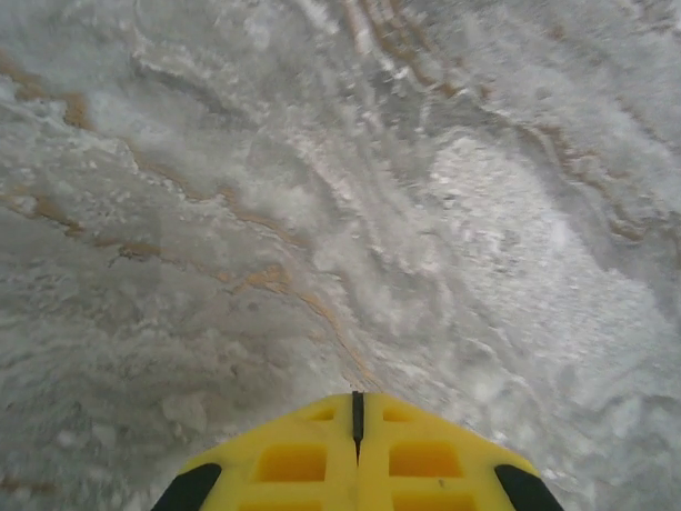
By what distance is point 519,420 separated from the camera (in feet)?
0.49

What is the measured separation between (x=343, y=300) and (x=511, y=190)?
0.07 meters

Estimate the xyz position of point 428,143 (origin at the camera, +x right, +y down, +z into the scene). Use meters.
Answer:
(0.026, -0.033, 0.127)

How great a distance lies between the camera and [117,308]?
0.288ft

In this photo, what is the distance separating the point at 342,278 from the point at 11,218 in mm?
70

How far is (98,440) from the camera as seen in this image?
0.09 meters

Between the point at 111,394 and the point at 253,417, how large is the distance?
0.03m

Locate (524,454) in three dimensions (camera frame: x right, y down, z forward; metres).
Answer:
(0.065, 0.070, 0.151)

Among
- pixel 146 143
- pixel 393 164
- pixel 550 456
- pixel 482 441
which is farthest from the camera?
pixel 550 456

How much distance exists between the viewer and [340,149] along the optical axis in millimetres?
112

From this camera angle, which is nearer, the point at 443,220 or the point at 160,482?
the point at 160,482

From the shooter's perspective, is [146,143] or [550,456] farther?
[550,456]

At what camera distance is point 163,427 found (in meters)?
0.09

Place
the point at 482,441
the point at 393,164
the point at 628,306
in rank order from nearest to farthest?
the point at 482,441, the point at 393,164, the point at 628,306

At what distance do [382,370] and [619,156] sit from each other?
0.14m

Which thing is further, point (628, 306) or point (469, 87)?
point (628, 306)

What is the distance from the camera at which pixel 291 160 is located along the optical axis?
10.6cm

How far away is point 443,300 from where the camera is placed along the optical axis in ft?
0.43

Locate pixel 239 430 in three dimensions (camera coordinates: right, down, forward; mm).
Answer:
(-23, 40, 100)

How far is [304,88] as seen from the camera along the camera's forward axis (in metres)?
0.11

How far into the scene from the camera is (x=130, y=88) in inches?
3.48
